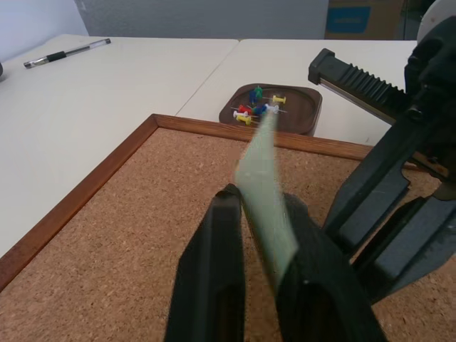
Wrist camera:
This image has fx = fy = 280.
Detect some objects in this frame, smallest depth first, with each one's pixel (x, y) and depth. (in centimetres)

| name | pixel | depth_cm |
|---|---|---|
| cork board | [109, 273] | 15.4 |
| colorful push pin | [247, 120] | 25.1 |
| colorful push pin | [258, 110] | 26.2 |
| colorful push pin | [241, 108] | 26.7 |
| brown tray | [303, 105] | 26.7 |
| colorful push pin | [253, 100] | 28.1 |
| colorful push pin | [258, 91] | 29.0 |
| black and clear pen | [49, 58] | 47.8 |

